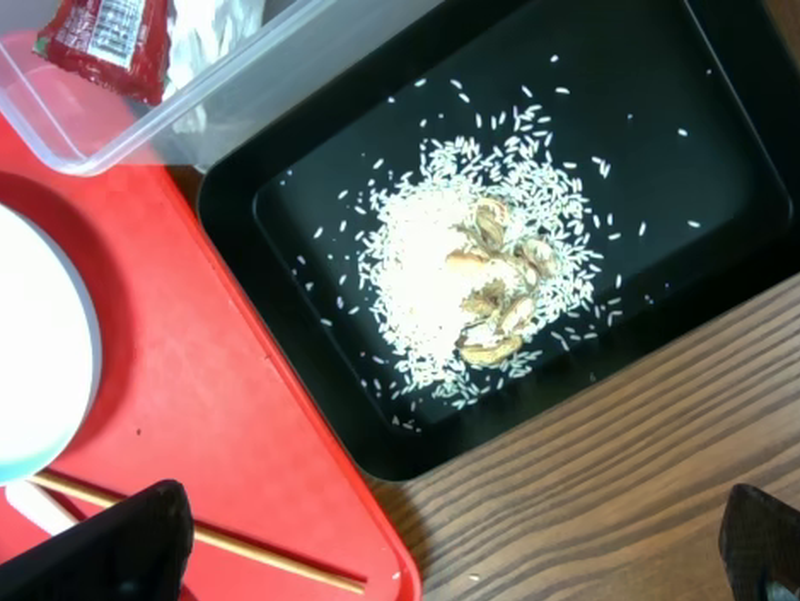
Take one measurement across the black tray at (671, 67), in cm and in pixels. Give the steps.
Actual size ≈ 27.2 cm
Edges: (270, 327), (784, 48)
Apparent size = √((784 - 270)² + (327 - 48)²) = 585 px
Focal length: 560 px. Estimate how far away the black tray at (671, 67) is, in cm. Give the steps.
Depth = focal length · actual size / apparent size = 560 · 27.2 / 585 = 26.0 cm
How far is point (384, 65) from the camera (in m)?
0.26
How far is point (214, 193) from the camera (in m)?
0.28
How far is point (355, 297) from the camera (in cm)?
30.9
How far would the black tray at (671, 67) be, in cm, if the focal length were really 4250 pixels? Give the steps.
Depth = focal length · actual size / apparent size = 4250 · 27.2 / 585 = 197.6 cm
